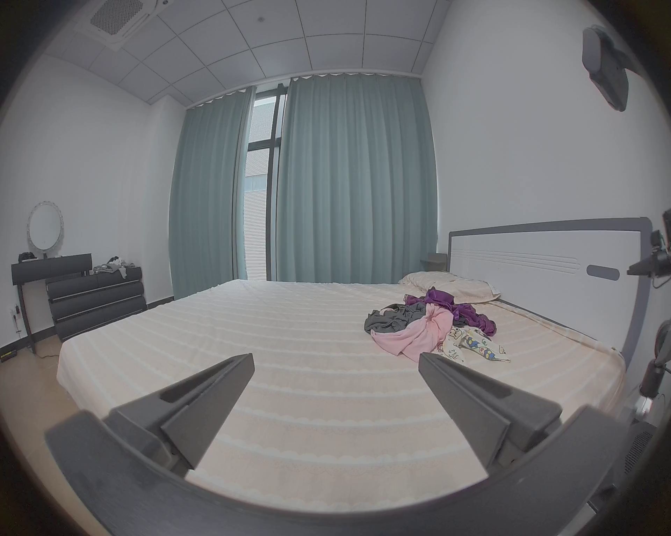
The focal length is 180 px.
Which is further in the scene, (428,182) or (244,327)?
(428,182)

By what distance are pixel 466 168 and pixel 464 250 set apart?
667 mm

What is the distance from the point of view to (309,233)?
71.09 inches

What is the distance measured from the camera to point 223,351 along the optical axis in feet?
1.506

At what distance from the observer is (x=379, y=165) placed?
5.494 feet

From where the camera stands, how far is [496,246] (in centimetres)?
87.1

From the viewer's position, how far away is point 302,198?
1775 mm

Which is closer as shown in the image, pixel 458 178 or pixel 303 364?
pixel 303 364

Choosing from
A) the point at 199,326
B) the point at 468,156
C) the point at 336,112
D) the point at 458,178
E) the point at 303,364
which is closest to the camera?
the point at 303,364

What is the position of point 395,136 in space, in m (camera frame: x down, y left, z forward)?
(-1.405, -0.645, 1.621)

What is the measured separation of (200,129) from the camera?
173.3 cm

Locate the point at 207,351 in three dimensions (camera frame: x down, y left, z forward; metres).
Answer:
(0.253, 0.384, 0.448)

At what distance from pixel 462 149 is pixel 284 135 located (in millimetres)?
1768

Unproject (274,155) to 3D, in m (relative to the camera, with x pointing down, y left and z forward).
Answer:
(-1.287, 0.689, 1.813)

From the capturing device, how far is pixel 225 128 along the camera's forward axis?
171.7 cm

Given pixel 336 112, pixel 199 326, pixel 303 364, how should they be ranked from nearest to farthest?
pixel 303 364, pixel 199 326, pixel 336 112

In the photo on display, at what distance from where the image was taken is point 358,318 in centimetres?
77.3

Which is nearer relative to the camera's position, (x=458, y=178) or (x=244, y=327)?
(x=244, y=327)

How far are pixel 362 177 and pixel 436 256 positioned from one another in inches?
42.42

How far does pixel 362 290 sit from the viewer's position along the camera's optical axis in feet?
4.138

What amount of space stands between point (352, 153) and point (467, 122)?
1.114 m

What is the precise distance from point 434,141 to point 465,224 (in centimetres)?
108.1

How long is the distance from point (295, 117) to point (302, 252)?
1564mm
